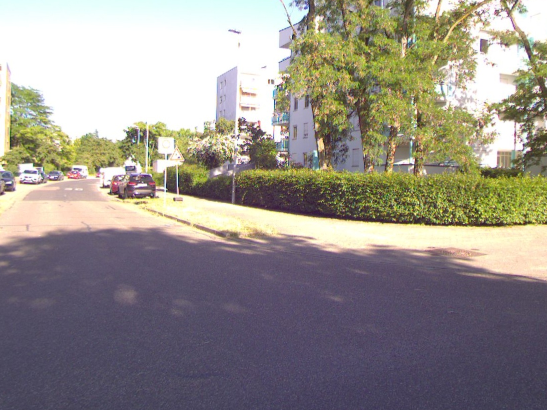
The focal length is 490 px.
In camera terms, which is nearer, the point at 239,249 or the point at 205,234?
the point at 239,249

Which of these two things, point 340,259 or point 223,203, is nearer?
point 340,259

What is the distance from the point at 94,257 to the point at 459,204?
11456 mm

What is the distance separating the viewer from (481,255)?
10474 mm

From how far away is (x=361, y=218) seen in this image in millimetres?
16330

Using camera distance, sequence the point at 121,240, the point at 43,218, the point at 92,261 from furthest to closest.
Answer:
the point at 43,218 → the point at 121,240 → the point at 92,261

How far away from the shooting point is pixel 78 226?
13.4 metres

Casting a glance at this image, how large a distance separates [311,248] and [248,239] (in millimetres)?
1917

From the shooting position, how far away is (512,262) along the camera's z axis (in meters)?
9.84

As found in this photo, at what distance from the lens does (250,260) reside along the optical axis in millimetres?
8991

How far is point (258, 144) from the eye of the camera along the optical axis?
43.4m

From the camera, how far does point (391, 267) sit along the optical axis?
8.91 m

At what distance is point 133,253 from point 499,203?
11584mm

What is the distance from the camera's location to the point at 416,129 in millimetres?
20870

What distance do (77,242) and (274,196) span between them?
11698mm

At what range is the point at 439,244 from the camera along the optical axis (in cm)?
1157

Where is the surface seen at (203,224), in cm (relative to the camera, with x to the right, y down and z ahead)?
(-213, 57, 1496)

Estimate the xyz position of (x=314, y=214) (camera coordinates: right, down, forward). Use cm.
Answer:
(147, 31, 1783)

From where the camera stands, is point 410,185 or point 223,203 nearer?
point 410,185

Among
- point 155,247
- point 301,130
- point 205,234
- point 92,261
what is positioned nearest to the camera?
point 92,261

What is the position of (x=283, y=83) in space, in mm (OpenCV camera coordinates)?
(421, -4958, 20598)

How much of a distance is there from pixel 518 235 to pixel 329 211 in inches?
270

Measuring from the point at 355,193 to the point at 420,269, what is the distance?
787 cm
